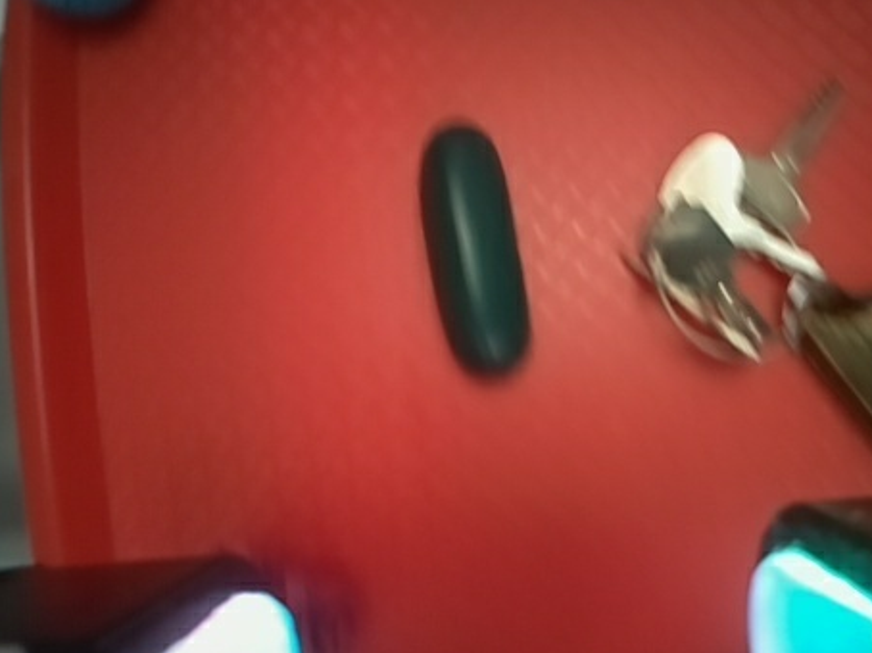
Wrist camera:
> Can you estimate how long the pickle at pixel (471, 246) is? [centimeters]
7.2
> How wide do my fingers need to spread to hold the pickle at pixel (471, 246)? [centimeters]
2.5
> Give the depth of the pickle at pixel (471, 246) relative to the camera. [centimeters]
17.5
